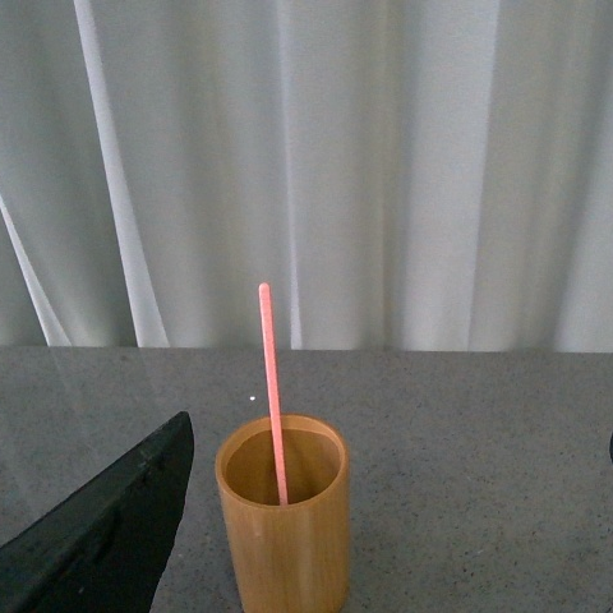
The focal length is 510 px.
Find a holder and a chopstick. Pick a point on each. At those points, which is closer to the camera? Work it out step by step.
Holder: at (284, 543), depth ≈ 29.2 cm
Chopstick: at (271, 385), depth ≈ 33.4 cm
Depths: 29.2 < 33.4
Closer: holder
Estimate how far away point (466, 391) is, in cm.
57.2
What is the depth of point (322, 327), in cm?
63.7
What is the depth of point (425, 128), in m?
0.515
